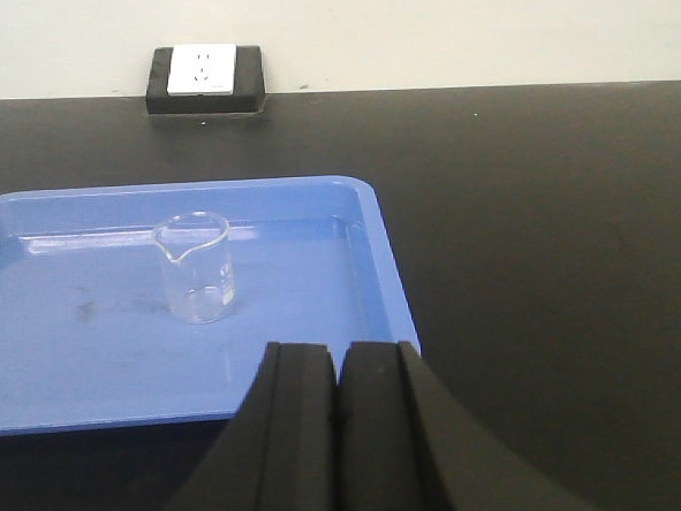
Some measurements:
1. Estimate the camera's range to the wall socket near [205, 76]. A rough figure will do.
733 mm
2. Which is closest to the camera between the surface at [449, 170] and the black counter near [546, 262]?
the black counter near [546, 262]
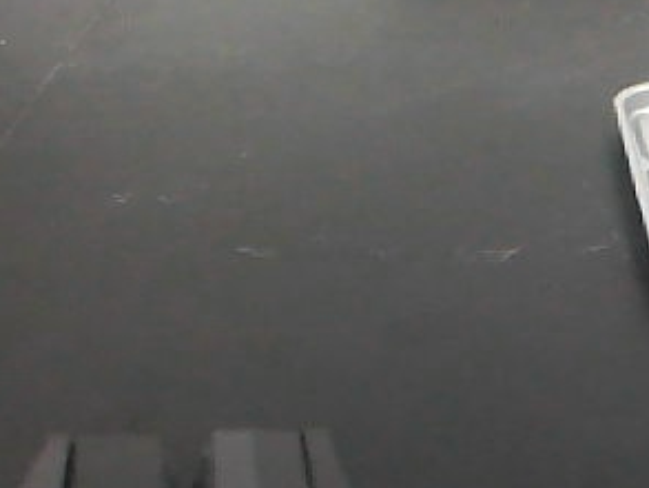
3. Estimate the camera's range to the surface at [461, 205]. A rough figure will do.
440 mm
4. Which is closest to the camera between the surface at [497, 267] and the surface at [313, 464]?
the surface at [313, 464]
